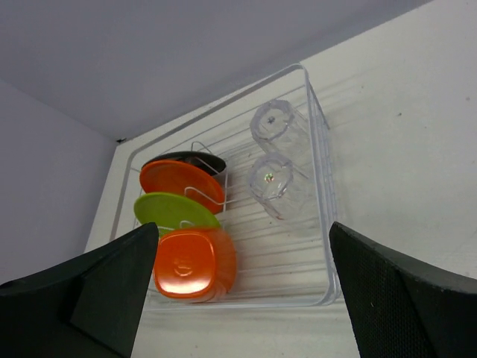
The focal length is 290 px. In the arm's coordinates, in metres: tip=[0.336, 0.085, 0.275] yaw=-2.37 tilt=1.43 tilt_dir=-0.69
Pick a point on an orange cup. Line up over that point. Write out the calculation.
Orange cup: at (196, 261)
Going straight down, the gripper lands at: (385, 289)
Error right in the image: about -0.187 m
Error up in the image: about 0.039 m
Image right, in the arm's axes = (cos(yaw), sin(yaw)) = (cos(-2.37), sin(-2.37)) = (-0.717, -0.697)
Image up, in the arm's axes = (-sin(yaw), cos(yaw)) = (0.697, -0.717)
Move = error right * image right + error up * image up = -0.187 * (-0.717, -0.697) + 0.039 * (0.697, -0.717) = (0.161, 0.102) m
Target = tip + move = (0.336, 0.085) + (0.161, 0.102) = (0.497, 0.187) m
Distance to move = sqrt(0.161^2 + 0.102^2) = 0.191 m
Lined up before moving (within 0.02 m)? 0.191 >= 0.02, so no
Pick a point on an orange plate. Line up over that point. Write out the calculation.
Orange plate: at (166, 175)
Going straight down, the gripper lands at: (385, 289)
Error right in the image: about -0.276 m
Error up in the image: about 0.198 m
Image right, in the arm's axes = (cos(yaw), sin(yaw)) = (cos(-2.37), sin(-2.37)) = (-0.717, -0.697)
Image up, in the arm's axes = (-sin(yaw), cos(yaw)) = (0.697, -0.717)
Move = error right * image right + error up * image up = -0.276 * (-0.717, -0.697) + 0.198 * (0.697, -0.717) = (0.336, 0.050) m
Target = tip + move = (0.336, 0.085) + (0.336, 0.050) = (0.672, 0.135) m
Distance to move = sqrt(0.336^2 + 0.050^2) = 0.340 m
Lined up before moving (within 0.02 m)? 0.340 >= 0.02, so no
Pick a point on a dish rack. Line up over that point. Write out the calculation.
Dish rack: at (285, 268)
Going straight down, the gripper lands at: (385, 289)
Error right in the image: about -0.125 m
Error up in the image: about 0.044 m
Image right, in the arm's axes = (cos(yaw), sin(yaw)) = (cos(-2.37), sin(-2.37)) = (-0.717, -0.697)
Image up, in the arm's axes = (-sin(yaw), cos(yaw)) = (0.697, -0.717)
Move = error right * image right + error up * image up = -0.125 * (-0.717, -0.697) + 0.044 * (0.697, -0.717) = (0.120, 0.056) m
Target = tip + move = (0.336, 0.085) + (0.120, 0.056) = (0.456, 0.141) m
Distance to move = sqrt(0.120^2 + 0.056^2) = 0.132 m
Lined up before moving (within 0.02 m)? 0.132 >= 0.02, so no
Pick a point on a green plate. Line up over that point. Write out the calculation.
Green plate: at (166, 209)
Going straight down, the gripper lands at: (385, 289)
Error right in the image: about -0.272 m
Error up in the image: about 0.138 m
Image right, in the arm's axes = (cos(yaw), sin(yaw)) = (cos(-2.37), sin(-2.37)) = (-0.717, -0.697)
Image up, in the arm's axes = (-sin(yaw), cos(yaw)) = (0.697, -0.717)
Move = error right * image right + error up * image up = -0.272 * (-0.717, -0.697) + 0.138 * (0.697, -0.717) = (0.291, 0.091) m
Target = tip + move = (0.336, 0.085) + (0.291, 0.091) = (0.627, 0.176) m
Distance to move = sqrt(0.291^2 + 0.091^2) = 0.305 m
Lined up before moving (within 0.02 m)? 0.305 >= 0.02, so no
